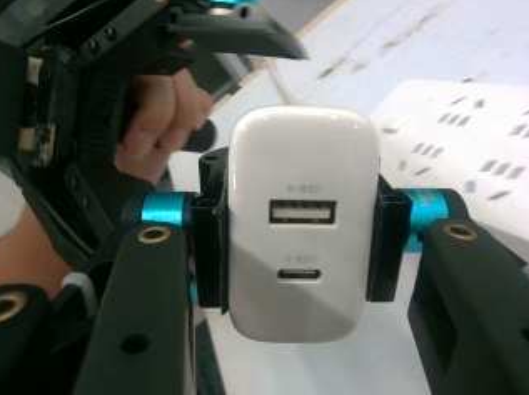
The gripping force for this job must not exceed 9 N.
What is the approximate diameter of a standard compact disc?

About 12 centimetres

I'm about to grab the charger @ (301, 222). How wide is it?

about 4 centimeters

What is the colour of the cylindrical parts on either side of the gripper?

The cylindrical parts are bright blue.

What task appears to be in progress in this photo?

Gripping and holding a USB charger

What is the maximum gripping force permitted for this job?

9 N

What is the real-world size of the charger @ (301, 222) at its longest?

about 6 centimeters

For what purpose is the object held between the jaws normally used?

Charging electronic devices

